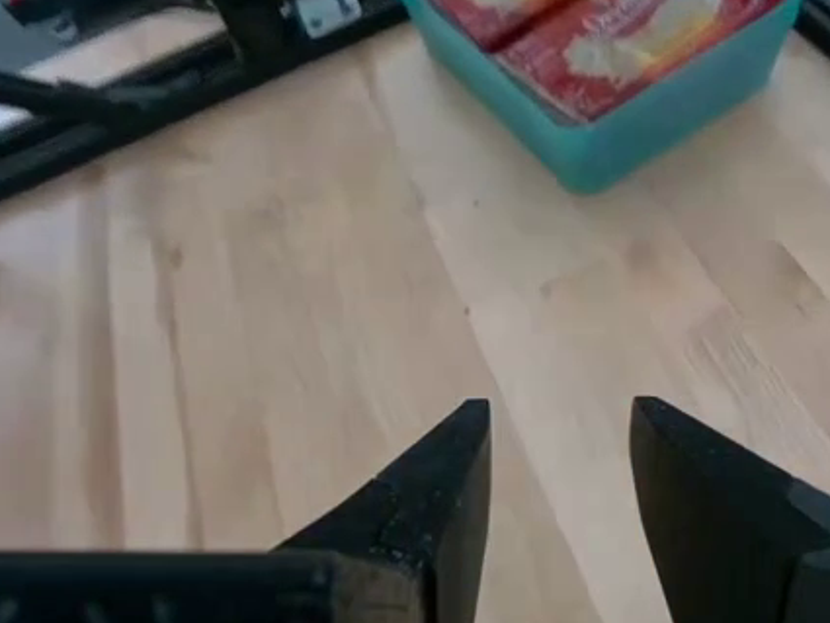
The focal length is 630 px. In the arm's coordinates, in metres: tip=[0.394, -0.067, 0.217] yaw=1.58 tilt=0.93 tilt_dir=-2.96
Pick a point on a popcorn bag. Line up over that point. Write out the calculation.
Popcorn bag: at (670, 8)
Spot straight below the gripper: (625, 595)
Offset right in the image: about 0.067 m
Offset up in the image: about 0.341 m
Image right, in the arm's axes = (cos(yaw), sin(yaw)) = (cos(1.58), sin(1.58)) = (-0.009, 1.000)
Image up, in the arm's axes = (-sin(yaw), cos(yaw)) = (-1.000, -0.009)
Move = offset right * image right + offset up * image up = 0.067 * (-0.009, 1.000) + 0.341 * (-1.000, -0.009) = (-0.342, 0.064) m
Goal = tip + move = (0.394, -0.067) + (-0.342, 0.064) = (0.052, -0.003) m
Length of the move = sqrt((-0.342)^2 + 0.064^2) = 0.348 m
Lined up before moving (within 0.02 m)? 0.348 >= 0.02, so no
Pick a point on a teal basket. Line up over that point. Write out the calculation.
Teal basket: at (592, 153)
Spot straight below the gripper: (625, 595)
Offset right in the image: about 0.007 m, after correcting for the viewing angle (in raw pixels, the point is left of the landing spot)
Offset up in the image: about 0.240 m
Image right, in the arm's axes = (cos(yaw), sin(yaw)) = (cos(1.58), sin(1.58)) = (-0.009, 1.000)
Image up, in the arm's axes = (-sin(yaw), cos(yaw)) = (-1.000, -0.009)
Move = offset right * image right + offset up * image up = 0.007 * (-0.009, 1.000) + 0.240 * (-1.000, -0.009) = (-0.240, 0.005) m
Goal = tip + move = (0.394, -0.067) + (-0.240, 0.005) = (0.154, -0.062) m
Length of the move = sqrt((-0.240)^2 + 0.005^2) = 0.240 m
Lined up before moving (within 0.02 m)? 0.240 >= 0.02, so no
